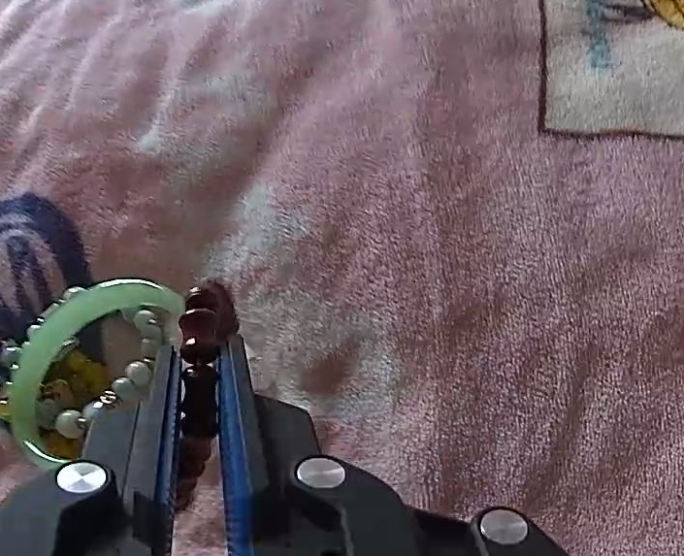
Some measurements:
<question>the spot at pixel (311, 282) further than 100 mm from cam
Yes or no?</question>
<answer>Yes.</answer>
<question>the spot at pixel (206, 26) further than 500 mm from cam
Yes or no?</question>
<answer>No.</answer>
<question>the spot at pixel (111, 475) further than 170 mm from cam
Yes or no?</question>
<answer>No.</answer>
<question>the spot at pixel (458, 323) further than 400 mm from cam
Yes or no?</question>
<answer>No.</answer>
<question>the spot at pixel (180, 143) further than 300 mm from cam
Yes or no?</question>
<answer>No.</answer>
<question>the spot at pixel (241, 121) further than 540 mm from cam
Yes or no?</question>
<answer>No.</answer>
